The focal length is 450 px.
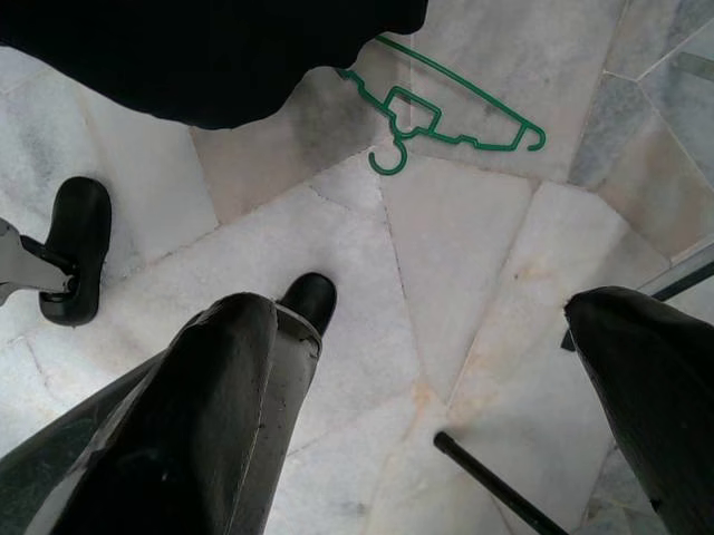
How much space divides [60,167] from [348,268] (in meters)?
0.41

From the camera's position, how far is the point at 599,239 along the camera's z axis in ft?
2.15

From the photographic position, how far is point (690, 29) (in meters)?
0.64

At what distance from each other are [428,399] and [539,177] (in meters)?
0.36

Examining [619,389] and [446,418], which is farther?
[446,418]

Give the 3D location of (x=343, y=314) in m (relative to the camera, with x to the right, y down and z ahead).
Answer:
(-0.015, 0.077, 0.634)

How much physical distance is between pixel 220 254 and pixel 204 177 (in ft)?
0.35

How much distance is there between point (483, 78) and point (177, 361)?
2.127 feet

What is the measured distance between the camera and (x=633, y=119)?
2.117ft

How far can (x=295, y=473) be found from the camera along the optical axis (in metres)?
0.65

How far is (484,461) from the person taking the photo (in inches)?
26.37

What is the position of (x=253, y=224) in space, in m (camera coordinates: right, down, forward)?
(-0.138, -0.050, 0.616)

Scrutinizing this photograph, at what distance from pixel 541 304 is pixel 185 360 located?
66.5 cm

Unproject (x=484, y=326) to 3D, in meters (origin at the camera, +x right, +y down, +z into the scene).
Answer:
(0.192, 0.096, 0.651)

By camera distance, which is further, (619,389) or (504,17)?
(504,17)

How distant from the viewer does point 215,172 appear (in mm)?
606

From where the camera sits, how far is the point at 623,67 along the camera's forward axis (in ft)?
2.09

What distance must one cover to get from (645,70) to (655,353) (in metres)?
0.74

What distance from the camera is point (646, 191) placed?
65.7 centimetres

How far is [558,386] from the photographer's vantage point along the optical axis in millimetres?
669
